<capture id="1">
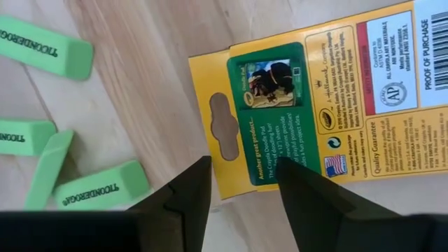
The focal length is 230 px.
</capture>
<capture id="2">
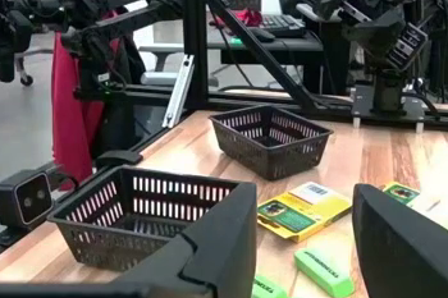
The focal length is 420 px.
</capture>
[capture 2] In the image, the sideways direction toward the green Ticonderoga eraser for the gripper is right.
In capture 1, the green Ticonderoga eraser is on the left.
